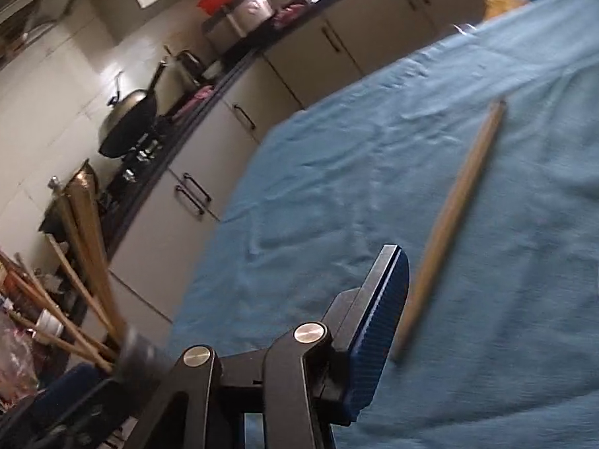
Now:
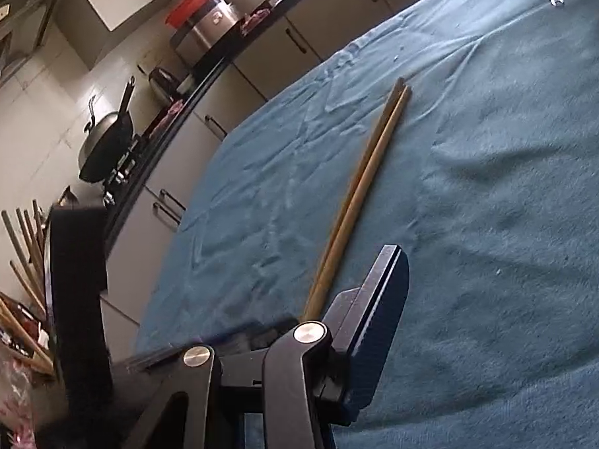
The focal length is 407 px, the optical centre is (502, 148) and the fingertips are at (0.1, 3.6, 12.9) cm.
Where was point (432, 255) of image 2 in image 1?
[554, 261]
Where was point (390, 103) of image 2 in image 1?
[490, 120]
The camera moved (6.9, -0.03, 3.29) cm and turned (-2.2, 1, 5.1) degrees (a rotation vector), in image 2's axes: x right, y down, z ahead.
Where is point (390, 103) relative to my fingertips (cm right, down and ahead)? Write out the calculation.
Match in image 1: (490, 120)
Lens distortion: small
Corrected for the turn = (490, 120) rotated by (2.2, -1, -5.1) degrees = (480, 106)
Disparity in x = 480 − 390 = 90 px
Pixels from centre = 480 − 502 = -22 px
Depth = (focal length × move right − pixels from centre × move ahead) ÷ disparity = (407 × 6.9 − (-22) × 3.29) ÷ 90 = (2808.3 − (-72.38)) ÷ 90 = 2880.68 ÷ 90 = 32.0 cm
Right of the camera ≈ -9.1 cm
Down from the camera ≈ -3.7 cm
From the fingertips = (right, down, depth) − fingertips = (-9.1, -3.7, 32.0) − (0.1, 3.6, 12.9) = (-9.2, -7.3, 19.1) cm
Between the fingers? no
